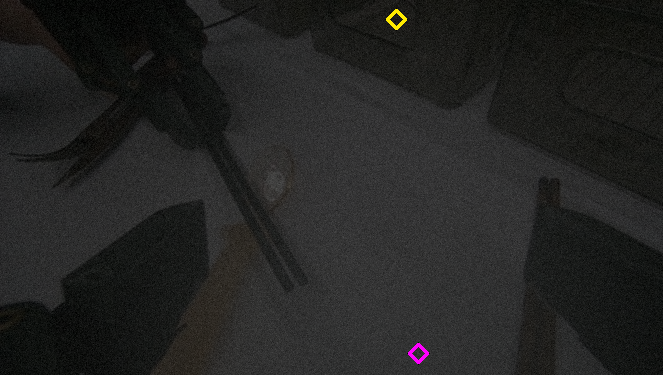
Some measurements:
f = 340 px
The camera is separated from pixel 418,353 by 13.0 centimetres.
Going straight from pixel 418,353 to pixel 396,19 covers 29.8 centimetres.
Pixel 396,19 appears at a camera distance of 32.4 centimetres.
